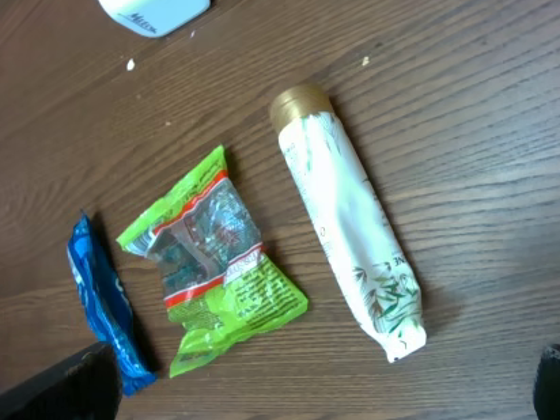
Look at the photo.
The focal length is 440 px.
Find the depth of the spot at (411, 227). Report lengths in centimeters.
32.0cm
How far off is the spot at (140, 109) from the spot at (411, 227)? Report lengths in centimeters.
31.3cm
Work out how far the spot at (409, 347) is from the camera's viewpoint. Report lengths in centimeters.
26.7cm
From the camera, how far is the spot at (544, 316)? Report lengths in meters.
0.271m
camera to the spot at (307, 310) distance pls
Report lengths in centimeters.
37.2cm
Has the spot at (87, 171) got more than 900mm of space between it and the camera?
No
